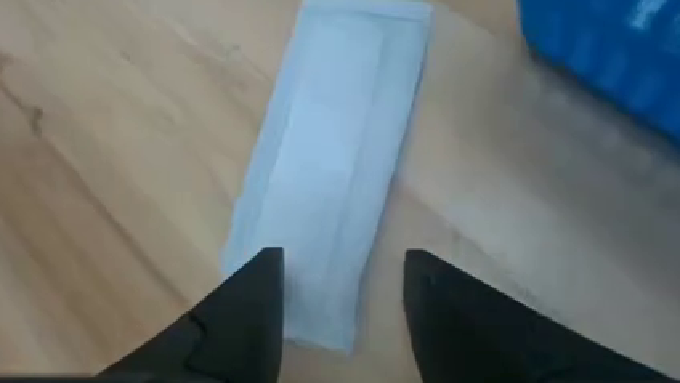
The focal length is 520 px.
Input: Is the surface at x=353, y=249 out past 30 centimeters from the camera?
A) Yes
B) No
Output: B
Input: whats closer to the camera the surface at x=425, y=366 or the surface at x=55, y=338
A) the surface at x=425, y=366
B) the surface at x=55, y=338
Output: A
Input: Depth estimate for the surface at x=637, y=335, please.
A) 19.8 centimeters
B) 10.6 centimeters
C) 36.8 centimeters
D) 5.7 centimeters
Output: B
Input: Is the camera more than 20 centimeters away from the surface at x=287, y=374?
A) No
B) Yes
Output: A
Input: Can you measure the surface at x=55, y=338 to the surface at x=637, y=335?
A) 12.7 centimeters
B) 8.3 centimeters
Output: A
Input: What's the depth to the surface at x=388, y=380?
A) 6.0 centimeters
B) 19.7 centimeters
C) 10.9 centimeters
D) 35.8 centimeters
Output: C
